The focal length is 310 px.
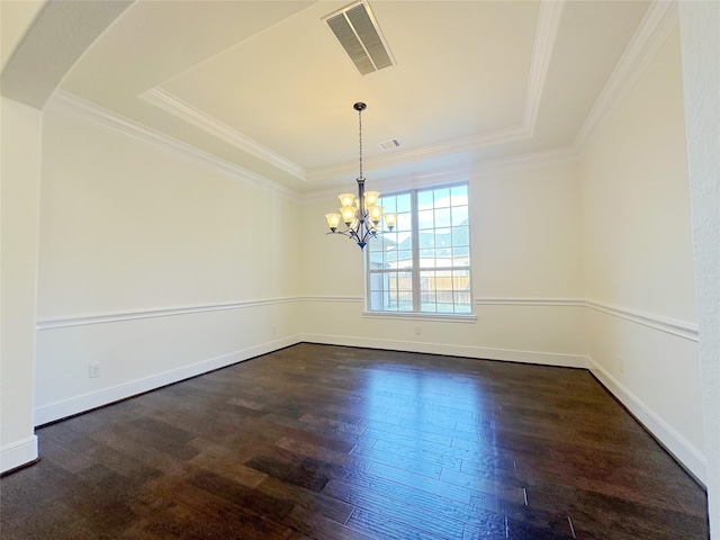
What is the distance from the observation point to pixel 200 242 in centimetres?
374

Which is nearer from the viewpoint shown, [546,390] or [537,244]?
[546,390]

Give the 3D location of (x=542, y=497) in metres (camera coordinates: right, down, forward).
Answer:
(0.95, 1.18, 1.59)

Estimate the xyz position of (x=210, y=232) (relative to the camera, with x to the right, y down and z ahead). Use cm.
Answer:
(-188, -48, 387)

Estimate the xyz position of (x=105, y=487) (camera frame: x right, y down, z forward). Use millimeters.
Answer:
(-1421, 1214, 1711)

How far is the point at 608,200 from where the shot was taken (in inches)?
114

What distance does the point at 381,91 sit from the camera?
2791mm

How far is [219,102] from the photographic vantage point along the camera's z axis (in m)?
2.92

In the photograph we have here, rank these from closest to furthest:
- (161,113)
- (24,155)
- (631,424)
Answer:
(24,155)
(631,424)
(161,113)

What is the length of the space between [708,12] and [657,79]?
6.82ft

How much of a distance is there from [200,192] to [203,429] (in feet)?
8.85

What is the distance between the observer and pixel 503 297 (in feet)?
13.6

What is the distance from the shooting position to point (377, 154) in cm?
421

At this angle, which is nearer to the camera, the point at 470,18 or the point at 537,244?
the point at 470,18

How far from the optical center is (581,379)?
3287 millimetres

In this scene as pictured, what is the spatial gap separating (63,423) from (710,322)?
12.3ft

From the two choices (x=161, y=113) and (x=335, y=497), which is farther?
(x=161, y=113)

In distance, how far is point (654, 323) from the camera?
2.14 m

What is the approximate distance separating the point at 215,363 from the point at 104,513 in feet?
7.86

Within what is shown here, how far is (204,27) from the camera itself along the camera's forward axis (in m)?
1.95

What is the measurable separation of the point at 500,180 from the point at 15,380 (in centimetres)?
503

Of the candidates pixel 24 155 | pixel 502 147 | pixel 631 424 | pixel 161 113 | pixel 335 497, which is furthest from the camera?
pixel 502 147

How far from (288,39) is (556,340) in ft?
13.9
